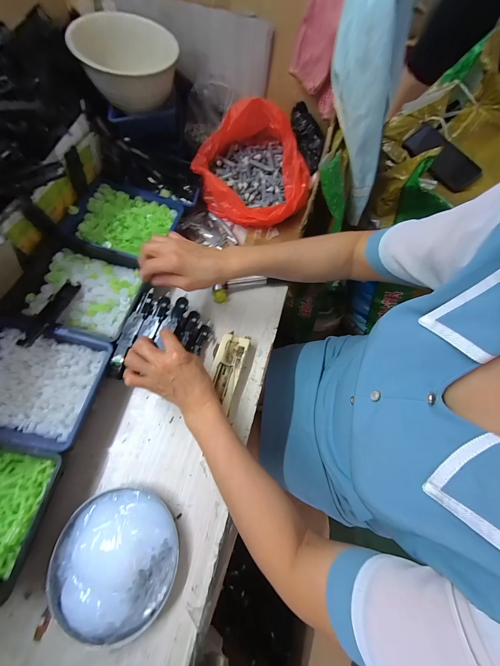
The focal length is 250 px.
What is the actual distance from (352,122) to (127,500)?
25.26 inches

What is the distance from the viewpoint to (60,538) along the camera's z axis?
0.30 meters

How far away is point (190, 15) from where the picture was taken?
42.9 cm

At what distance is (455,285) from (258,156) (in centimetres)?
50.3

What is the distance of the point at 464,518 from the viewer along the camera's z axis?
0.519 ft

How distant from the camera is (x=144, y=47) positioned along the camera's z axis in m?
0.43

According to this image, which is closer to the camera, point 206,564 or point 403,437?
point 403,437

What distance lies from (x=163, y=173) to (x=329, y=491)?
676 millimetres

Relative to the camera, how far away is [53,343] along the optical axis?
1.162 feet

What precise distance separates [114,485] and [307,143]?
70.8 centimetres

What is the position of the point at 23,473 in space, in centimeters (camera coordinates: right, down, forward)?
(-27.6, 17.1, 30.2)

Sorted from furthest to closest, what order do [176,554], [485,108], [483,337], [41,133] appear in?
[485,108] → [41,133] → [176,554] → [483,337]

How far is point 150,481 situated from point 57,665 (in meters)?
0.19

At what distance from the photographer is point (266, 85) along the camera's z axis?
0.53m

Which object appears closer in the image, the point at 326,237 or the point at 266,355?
the point at 326,237

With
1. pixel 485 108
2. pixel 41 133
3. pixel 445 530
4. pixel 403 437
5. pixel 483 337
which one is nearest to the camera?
pixel 445 530

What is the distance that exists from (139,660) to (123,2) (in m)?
0.94

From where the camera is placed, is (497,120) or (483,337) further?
(497,120)

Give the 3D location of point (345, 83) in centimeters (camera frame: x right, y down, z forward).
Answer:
(13.7, -36.1, 35.7)

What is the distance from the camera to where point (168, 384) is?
0.989 ft

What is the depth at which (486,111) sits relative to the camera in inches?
21.14

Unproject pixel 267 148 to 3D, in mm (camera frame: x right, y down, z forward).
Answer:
(40, -417, 557)

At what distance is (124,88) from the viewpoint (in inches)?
16.02
